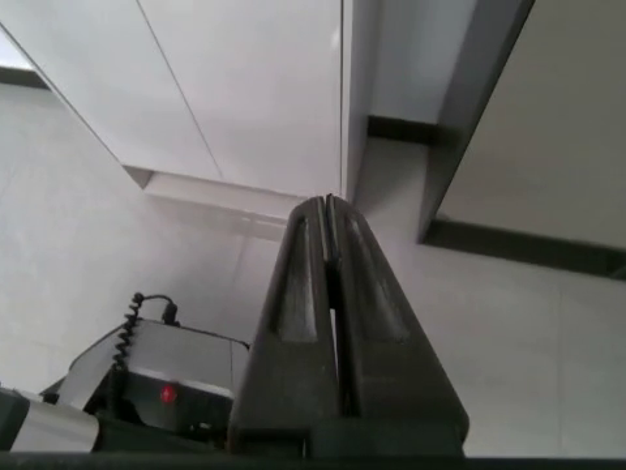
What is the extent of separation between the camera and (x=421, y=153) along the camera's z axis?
87.4cm

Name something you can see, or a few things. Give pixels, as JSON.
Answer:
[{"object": "floor", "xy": [611, 340]}]

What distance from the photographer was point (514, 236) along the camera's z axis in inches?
30.13

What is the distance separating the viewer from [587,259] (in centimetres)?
77.3

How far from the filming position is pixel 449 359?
0.748 meters
